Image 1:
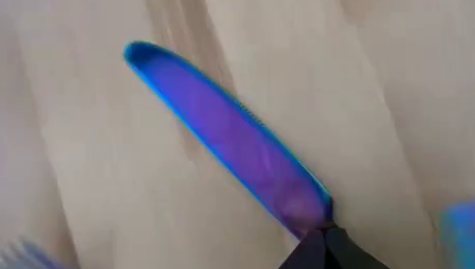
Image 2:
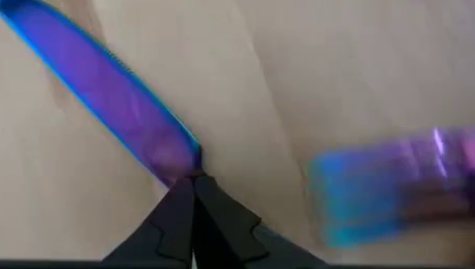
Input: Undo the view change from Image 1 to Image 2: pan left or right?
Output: Left
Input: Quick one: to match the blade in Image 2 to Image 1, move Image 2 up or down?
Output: Down
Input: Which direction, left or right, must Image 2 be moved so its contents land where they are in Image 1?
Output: Right
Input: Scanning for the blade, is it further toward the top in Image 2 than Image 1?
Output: Yes
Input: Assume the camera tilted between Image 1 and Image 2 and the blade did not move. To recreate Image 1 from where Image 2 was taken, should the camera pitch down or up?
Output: Up
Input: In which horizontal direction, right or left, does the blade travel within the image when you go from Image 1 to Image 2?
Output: Left
